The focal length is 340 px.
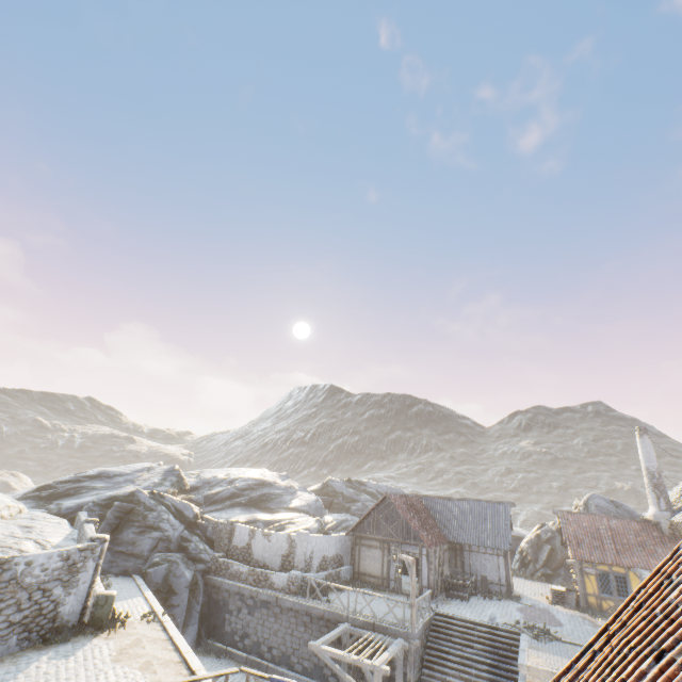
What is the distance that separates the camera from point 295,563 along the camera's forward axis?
21.2 metres

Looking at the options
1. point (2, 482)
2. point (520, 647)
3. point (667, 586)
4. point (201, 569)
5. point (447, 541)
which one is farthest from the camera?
point (2, 482)

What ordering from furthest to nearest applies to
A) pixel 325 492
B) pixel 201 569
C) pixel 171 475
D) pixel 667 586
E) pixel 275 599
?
pixel 325 492 → pixel 171 475 → pixel 201 569 → pixel 275 599 → pixel 667 586

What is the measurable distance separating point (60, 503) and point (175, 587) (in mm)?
12410

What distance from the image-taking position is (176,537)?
74.6ft

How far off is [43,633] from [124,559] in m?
10.1

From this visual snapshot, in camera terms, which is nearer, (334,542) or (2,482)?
(334,542)

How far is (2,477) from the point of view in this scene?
244ft

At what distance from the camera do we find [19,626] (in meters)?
11.7

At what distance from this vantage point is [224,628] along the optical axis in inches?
798

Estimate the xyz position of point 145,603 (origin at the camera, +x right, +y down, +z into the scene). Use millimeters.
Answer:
(-9587, 12879, 16719)

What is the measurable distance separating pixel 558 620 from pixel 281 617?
52.6ft

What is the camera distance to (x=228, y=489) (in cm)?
3441

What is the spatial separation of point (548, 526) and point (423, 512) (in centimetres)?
1512

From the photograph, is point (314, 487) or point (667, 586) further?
point (314, 487)

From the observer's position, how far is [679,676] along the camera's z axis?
13.5 feet

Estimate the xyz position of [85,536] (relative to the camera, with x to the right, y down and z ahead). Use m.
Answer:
(-12.54, 9.61, 16.75)

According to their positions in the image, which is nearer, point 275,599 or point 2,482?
point 275,599

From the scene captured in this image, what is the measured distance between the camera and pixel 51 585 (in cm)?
1265

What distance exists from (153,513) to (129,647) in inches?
481

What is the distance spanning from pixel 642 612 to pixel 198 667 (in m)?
13.0

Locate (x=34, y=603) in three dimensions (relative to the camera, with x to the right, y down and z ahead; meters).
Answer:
(-10.88, 9.33, 12.11)

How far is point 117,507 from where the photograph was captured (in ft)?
75.8
